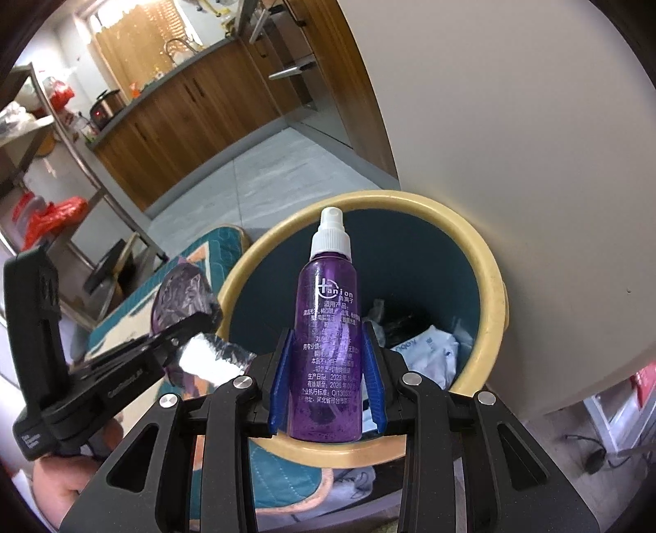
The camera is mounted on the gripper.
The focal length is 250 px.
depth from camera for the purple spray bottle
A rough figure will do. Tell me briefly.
Around 10 cm.
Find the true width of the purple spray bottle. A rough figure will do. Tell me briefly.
Somewhere near 3 cm.
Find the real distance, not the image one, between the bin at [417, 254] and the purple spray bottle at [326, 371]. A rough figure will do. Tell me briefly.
Straight line: 20 cm.
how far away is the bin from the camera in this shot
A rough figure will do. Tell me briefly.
Approximately 27 cm.
